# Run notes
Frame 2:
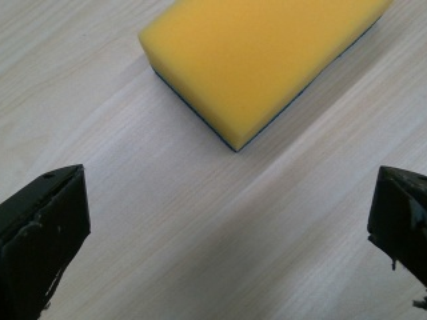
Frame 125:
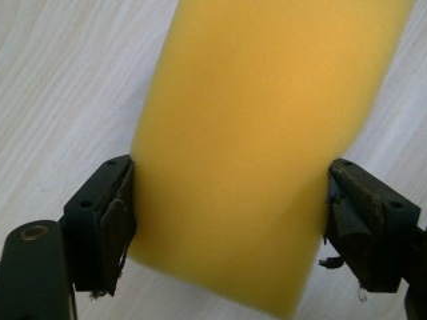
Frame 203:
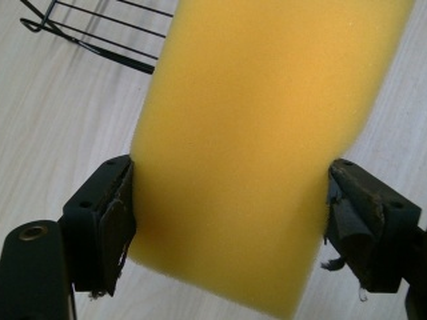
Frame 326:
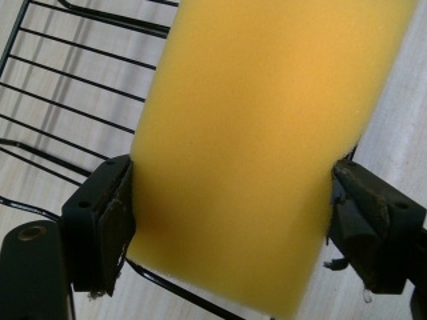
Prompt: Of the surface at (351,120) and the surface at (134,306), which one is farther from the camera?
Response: The surface at (134,306)

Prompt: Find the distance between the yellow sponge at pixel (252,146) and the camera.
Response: ~0.093m

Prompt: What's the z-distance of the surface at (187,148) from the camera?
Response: ~0.096m

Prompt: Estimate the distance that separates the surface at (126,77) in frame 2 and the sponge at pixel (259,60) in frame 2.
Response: ~0.080m

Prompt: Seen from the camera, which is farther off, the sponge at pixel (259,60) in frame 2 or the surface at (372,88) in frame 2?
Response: The surface at (372,88) in frame 2

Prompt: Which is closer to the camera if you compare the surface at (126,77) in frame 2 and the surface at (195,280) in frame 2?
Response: The surface at (195,280) in frame 2

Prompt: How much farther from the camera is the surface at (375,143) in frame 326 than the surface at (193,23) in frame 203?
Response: 0.063m

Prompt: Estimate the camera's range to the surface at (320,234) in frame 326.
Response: ~0.098m

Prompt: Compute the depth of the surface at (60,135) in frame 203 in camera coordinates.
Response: ~0.259m

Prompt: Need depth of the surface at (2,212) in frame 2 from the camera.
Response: ~0.062m

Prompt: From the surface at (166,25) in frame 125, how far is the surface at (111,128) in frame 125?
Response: ~0.073m

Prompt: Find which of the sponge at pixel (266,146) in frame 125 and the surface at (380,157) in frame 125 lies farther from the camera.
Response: The surface at (380,157) in frame 125

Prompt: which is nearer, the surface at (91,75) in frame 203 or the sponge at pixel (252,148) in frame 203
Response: The sponge at pixel (252,148) in frame 203

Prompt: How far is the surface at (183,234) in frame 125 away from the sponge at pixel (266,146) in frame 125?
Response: ~0.040m

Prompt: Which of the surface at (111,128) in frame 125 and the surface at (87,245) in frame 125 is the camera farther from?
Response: The surface at (111,128) in frame 125

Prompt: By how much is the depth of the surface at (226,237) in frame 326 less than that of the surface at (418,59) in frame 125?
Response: 0.074m

